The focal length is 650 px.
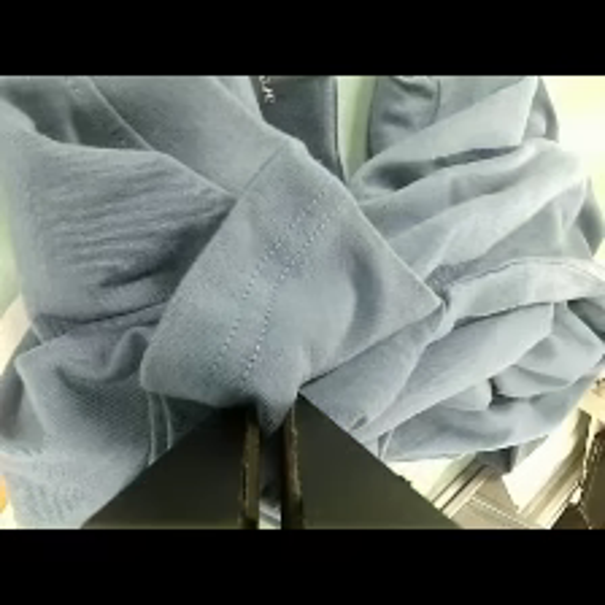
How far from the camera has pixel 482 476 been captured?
0.449 m

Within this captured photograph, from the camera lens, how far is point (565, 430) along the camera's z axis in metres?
0.554

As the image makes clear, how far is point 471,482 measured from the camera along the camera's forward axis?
0.437 m

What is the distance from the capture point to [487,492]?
46.1 cm

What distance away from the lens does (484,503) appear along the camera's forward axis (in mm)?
462

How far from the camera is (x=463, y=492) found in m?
0.432
